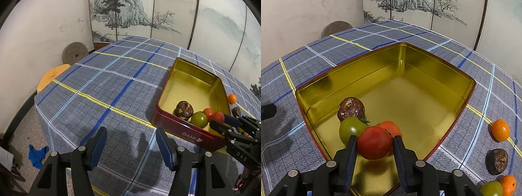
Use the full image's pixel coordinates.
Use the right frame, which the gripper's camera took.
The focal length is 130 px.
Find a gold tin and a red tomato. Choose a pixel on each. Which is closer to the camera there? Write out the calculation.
Gold tin: at (436, 68), depth ≈ 22.2 cm
Red tomato: at (374, 142), depth ≈ 10.2 cm
Compare the depths: 10.2 < 22.2
Answer: red tomato
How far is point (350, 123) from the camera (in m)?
0.143
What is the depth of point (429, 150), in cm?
14.9
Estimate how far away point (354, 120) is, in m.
0.145
